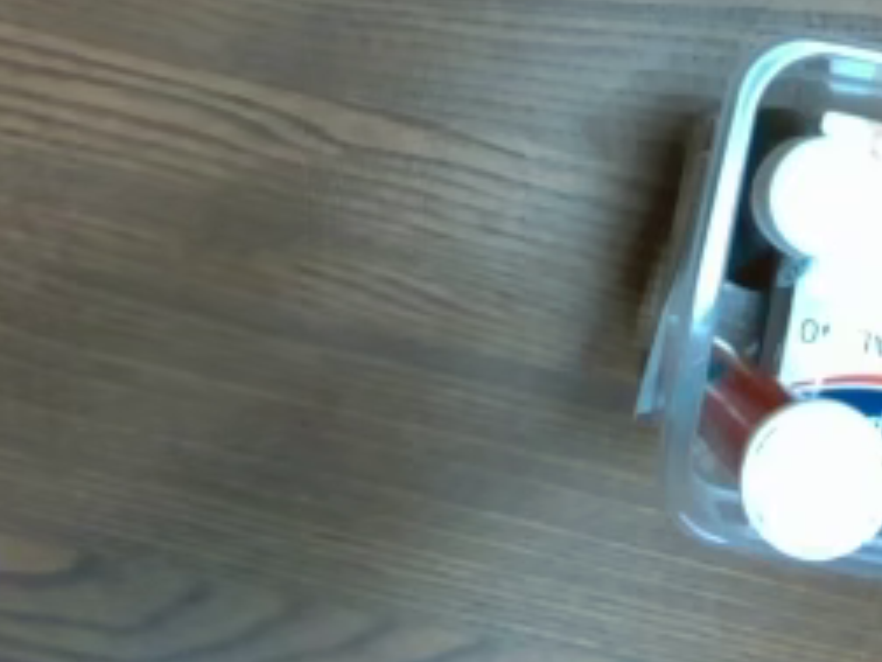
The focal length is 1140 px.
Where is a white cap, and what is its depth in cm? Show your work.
Location: (817, 457)
Endpoints: (817, 401), (817, 558)
Size in the image = 558 - 401 = 157 px
Real size ≈ 3.4 cm
Distance from the camera = focal length · real size / size in the image = 1140 · 3.4 / 157 = 24.7 cm
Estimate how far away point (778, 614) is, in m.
0.384
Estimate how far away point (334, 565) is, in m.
0.373
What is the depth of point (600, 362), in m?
0.382
